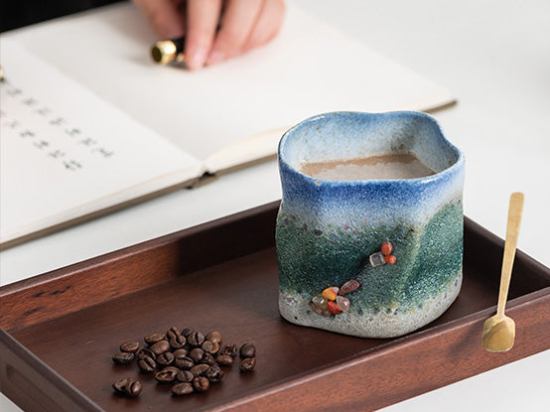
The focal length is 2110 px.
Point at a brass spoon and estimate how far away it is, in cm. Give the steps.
Location: (500, 321)
Edges: (494, 350), (518, 192)
Span in pixels = sqrt((518 - 494)^2 + (350 - 192)^2) = 160 px
Physical span ≈ 7.2 cm
Distance from the camera = focal length * physical span / span in pixels = 2110 * 7.2 / 160 = 95.0 cm
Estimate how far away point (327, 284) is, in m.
0.955
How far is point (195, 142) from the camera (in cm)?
112.7
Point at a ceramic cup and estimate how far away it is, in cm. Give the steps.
Location: (369, 222)
Edges: (363, 336), (375, 115)
Span in pixels = sqrt((375 - 363)^2 + (336 - 115)^2) = 221 px
Physical span ≈ 9.9 cm
Distance from the camera = focal length * physical span / span in pixels = 2110 * 9.9 / 221 = 94.5 cm
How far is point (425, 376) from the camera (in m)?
0.950
